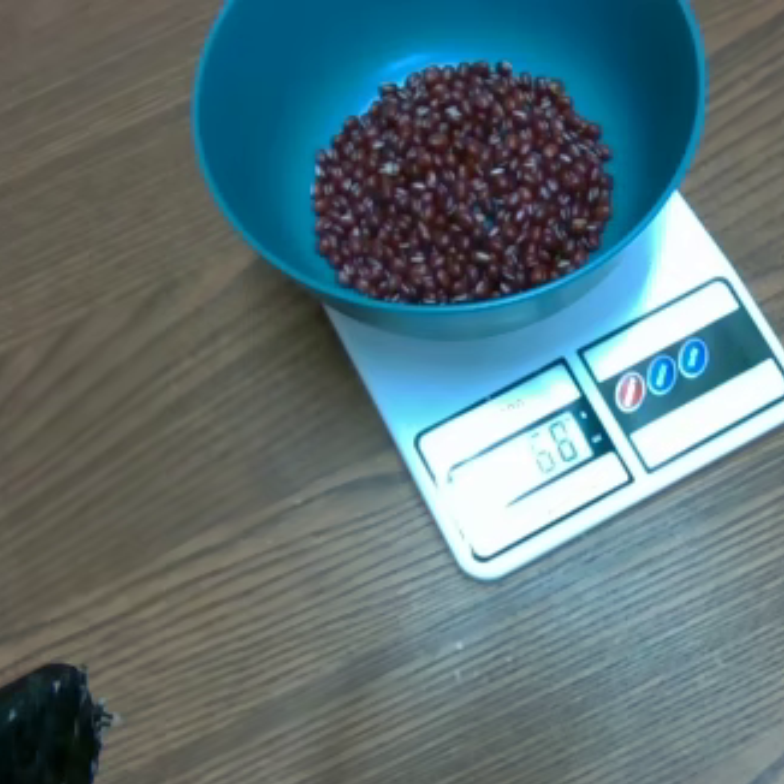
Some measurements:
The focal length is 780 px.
Where along the depth axis is the scale near (592, 434), counting from the camera (cm)? Reply in plain English.
Answer: The scale near (592, 434) appears at a camera distance of 30.2 cm.
How far in front of the tool tip does the bowl near (258, 143) sit along the gripper's axis, ignoring sideways offset (cm)? Reply in plain English.
Answer: The forward distance from the fingertips along the gripper's pointing direction to the bowl near (258, 143) is 23.2 cm.
Where is the bowl near (258, 143) left-right relative to the gripper fingers, and how far (cm)? Reply in plain English.
Answer: Centering the tool tip on the bowl near (258, 143) calls for a sideways translation of 8.0 cm to the left.
Compute the lateral displacement of the scale near (592, 434) from the center of the fingertips. In cm, please. Reply in plain English.
Answer: To be in line with the scale near (592, 434), the fingertips should slide 4.5 cm to the right.
Vertically, in the gripper's view, how far is the bowl near (258, 143) from the jaws' center line (cm)? Reply in plain English.
Answer: The up/down move of the end effector in its own frame that lines it up with the bowl near (258, 143) is 4.2 cm up.
